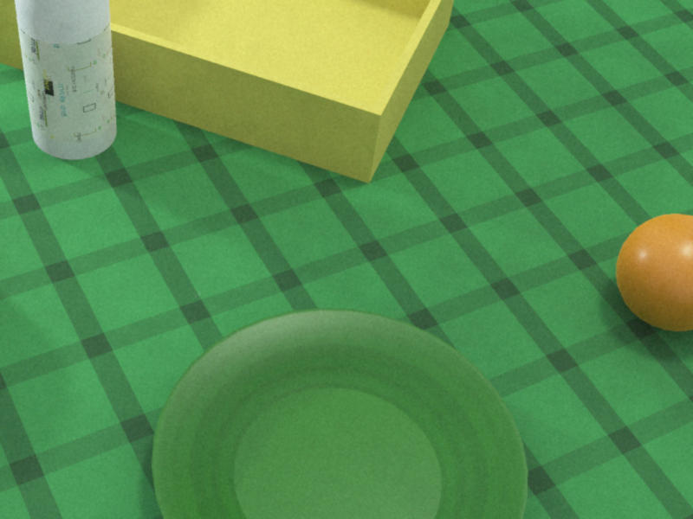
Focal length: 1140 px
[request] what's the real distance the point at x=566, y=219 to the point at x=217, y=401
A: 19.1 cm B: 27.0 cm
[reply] B
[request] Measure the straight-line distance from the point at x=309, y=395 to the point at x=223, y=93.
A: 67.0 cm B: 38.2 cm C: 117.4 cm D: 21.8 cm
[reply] D
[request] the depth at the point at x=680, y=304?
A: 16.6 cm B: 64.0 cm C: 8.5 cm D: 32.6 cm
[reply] B
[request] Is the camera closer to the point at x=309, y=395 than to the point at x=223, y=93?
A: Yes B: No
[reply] A
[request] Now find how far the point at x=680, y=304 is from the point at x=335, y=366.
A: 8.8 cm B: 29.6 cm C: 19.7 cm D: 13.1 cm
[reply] C
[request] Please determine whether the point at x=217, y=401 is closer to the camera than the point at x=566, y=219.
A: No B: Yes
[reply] B
